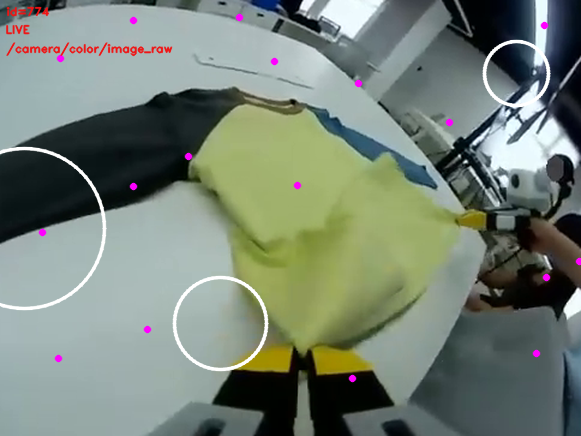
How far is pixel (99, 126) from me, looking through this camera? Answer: 0.19 meters
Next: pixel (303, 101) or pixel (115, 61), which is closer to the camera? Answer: Pixel (115, 61)
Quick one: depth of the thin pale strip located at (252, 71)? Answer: 0.45 meters
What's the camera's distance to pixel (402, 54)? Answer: 3.41 meters
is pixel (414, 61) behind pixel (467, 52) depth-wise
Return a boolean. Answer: True
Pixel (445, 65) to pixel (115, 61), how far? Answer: 5.43 meters
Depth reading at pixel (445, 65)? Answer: 3.59 meters
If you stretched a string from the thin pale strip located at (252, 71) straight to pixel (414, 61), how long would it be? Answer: 5.29 meters
